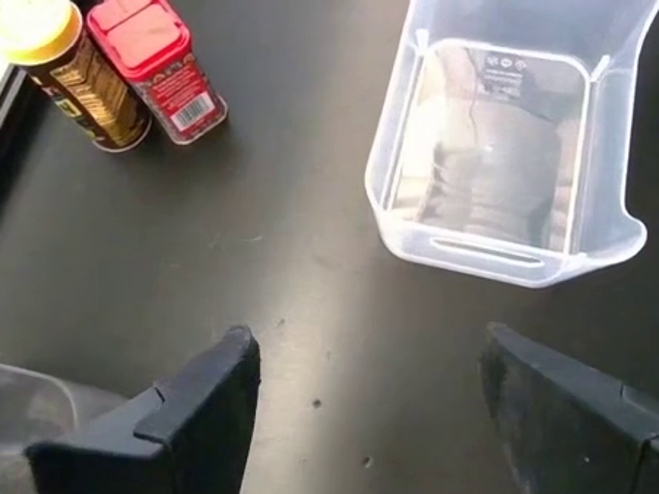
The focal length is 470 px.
1. Which side edge, right or left, would the yellow-lidded spice jar at x=46, y=43 leave the frame through if it took the shortest horizontal path out? Return JSON.
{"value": "left"}
2. To spot the yellow-lidded spice jar at x=46, y=43 near the end of an edge-to-edge sweep of the photo, should the sweep begin at the left or right edge? Return JSON.
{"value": "right"}
3. To look directly at the red-topped jar at x=139, y=31, should a person facing the camera head-on turn right or left? Return JSON.
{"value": "right"}
4. Which edge of the red-topped jar at x=139, y=31, right or left as the camera sees it, should a person grab to hold it at the end nearest the gripper? Return JSON.
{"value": "right"}
